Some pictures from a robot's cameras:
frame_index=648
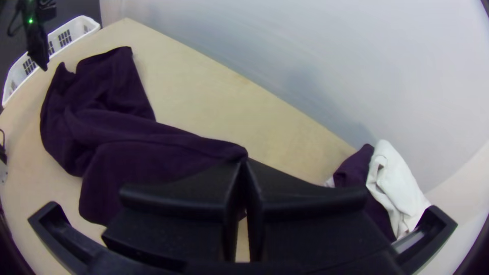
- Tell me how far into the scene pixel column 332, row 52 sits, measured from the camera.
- 39.6 centimetres
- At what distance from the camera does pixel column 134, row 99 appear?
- 28.7 centimetres
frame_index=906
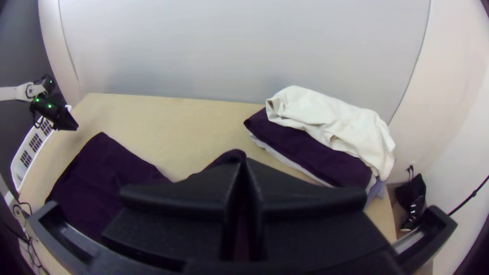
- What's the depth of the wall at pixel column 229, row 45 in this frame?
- 56.3 centimetres
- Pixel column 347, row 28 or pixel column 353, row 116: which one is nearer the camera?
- pixel column 353, row 116
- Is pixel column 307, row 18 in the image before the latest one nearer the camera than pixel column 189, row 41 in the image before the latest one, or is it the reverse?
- pixel column 307, row 18 in the image before the latest one
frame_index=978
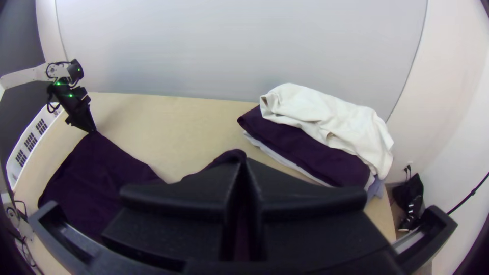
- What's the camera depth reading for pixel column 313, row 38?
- 49.9 centimetres
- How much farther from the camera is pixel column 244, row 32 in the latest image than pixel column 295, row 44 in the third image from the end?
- 8.4 centimetres
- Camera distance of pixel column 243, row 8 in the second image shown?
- 47.3 centimetres
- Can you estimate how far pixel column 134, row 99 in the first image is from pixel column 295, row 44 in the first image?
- 41.6 centimetres
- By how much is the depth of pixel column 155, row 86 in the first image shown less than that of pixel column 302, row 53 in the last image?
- 19.6 centimetres
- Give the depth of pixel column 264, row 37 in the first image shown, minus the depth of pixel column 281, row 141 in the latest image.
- 13.4 centimetres
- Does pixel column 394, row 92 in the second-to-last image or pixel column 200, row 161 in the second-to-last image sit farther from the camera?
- pixel column 394, row 92 in the second-to-last image
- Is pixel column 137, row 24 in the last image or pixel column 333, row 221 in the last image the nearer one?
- pixel column 333, row 221 in the last image
